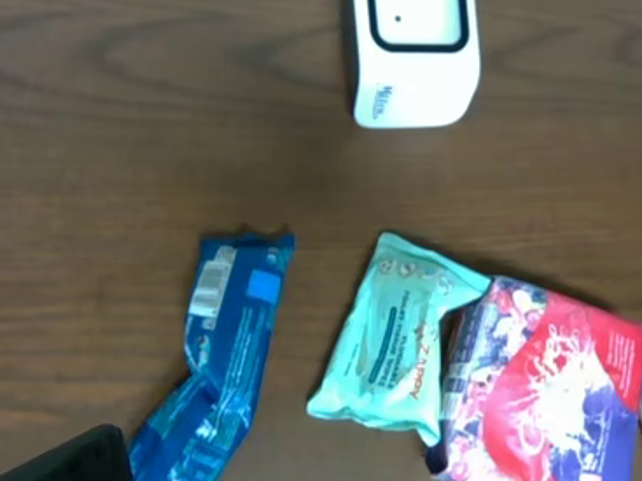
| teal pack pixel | (x=392, y=336) |
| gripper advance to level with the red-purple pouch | 186 mm. |
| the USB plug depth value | Not in frame. |
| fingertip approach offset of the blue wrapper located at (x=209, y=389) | 178 mm. |
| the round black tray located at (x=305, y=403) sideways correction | Not in frame. |
